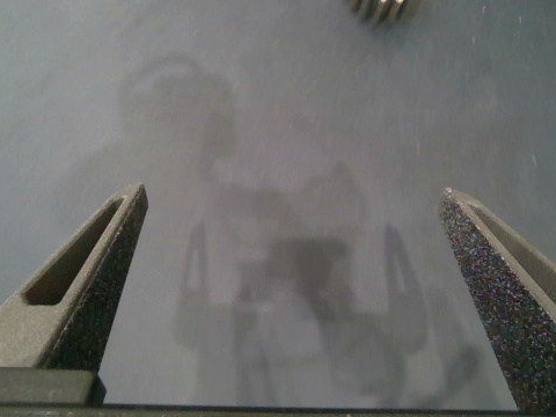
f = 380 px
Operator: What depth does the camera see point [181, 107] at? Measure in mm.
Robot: 214 mm
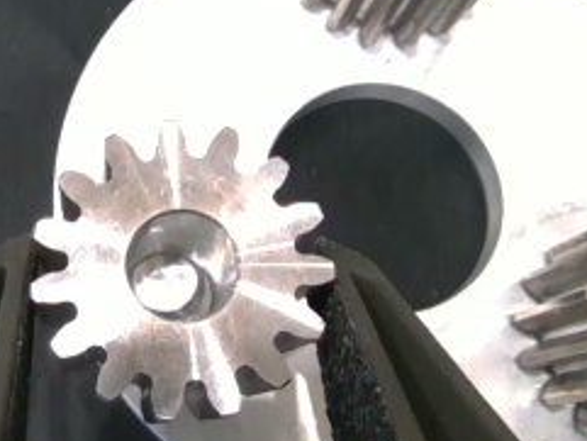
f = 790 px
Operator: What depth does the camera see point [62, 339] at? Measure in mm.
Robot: 98 mm
